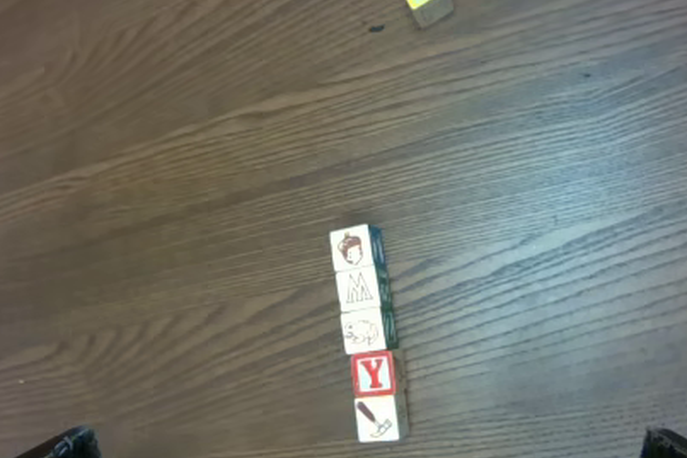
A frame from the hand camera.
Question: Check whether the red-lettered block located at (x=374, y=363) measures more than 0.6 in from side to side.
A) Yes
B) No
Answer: A)

